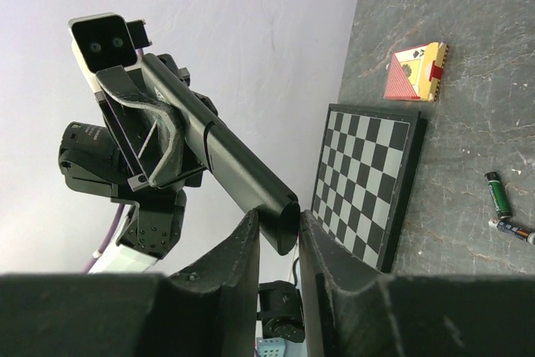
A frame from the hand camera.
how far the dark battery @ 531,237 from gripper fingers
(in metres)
0.217 metres
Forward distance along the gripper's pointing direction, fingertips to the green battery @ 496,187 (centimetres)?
9.1 centimetres
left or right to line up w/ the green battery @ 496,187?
Right
